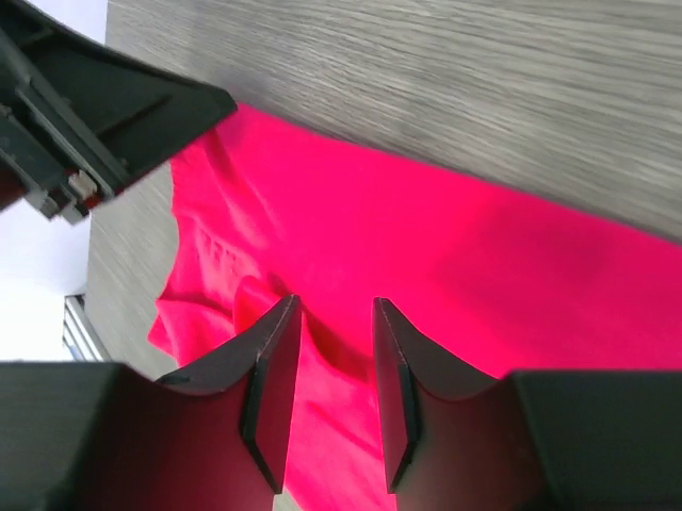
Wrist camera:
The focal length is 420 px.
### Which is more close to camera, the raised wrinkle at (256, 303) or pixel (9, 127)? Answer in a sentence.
Pixel (9, 127) is in front.

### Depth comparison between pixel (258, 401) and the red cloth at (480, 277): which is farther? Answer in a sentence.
The red cloth at (480, 277), it's more distant.

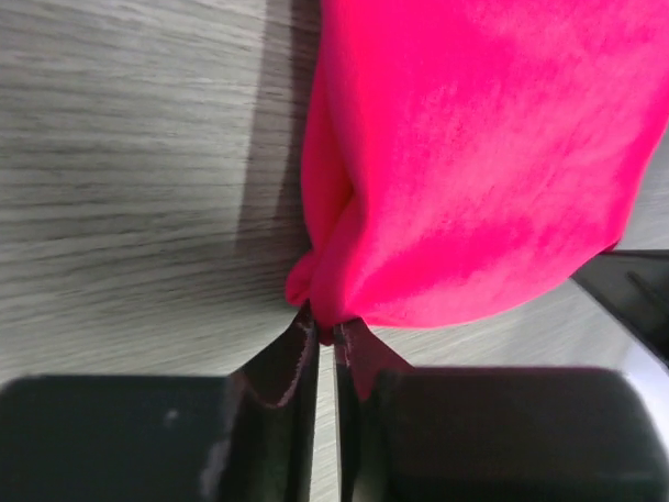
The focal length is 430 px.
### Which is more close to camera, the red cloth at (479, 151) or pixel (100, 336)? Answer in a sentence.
Pixel (100, 336) is in front.

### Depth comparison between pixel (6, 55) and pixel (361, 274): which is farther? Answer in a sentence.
Pixel (361, 274), it's more distant.

